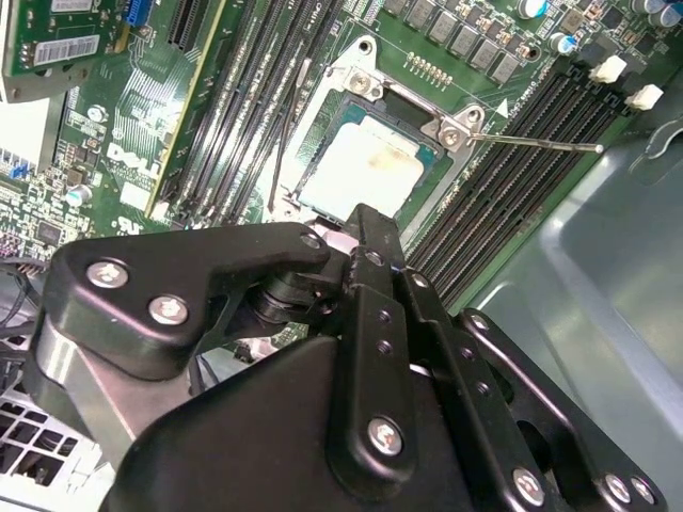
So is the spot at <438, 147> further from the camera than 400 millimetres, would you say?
no

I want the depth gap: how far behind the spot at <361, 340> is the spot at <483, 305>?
149 millimetres

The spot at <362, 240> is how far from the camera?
142 millimetres

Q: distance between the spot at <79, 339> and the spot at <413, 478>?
59 millimetres

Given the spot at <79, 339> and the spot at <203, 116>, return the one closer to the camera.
the spot at <79, 339>

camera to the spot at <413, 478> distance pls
68 millimetres

